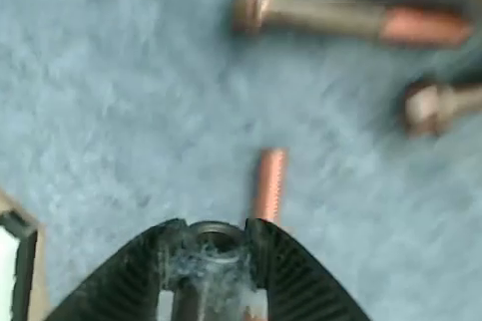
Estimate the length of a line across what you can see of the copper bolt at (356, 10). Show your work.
Actual span ≈ 7.1 cm
Endpoints: (233, 2), (460, 17)
Span in the image = √((460 − 233)² + (17 − 2)²) = 227 px
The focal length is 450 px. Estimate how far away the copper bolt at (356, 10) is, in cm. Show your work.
Distance from the camera = focal length × actual span / span in the image = 450 × 7.1 / 227 = 14.1 cm
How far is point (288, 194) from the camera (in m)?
0.161
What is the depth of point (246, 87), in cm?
15.4
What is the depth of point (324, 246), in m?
0.164
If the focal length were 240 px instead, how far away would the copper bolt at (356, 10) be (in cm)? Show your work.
Distance from the camera = focal length × actual span / span in the image = 240 × 7.1 / 227 = 7.5 cm
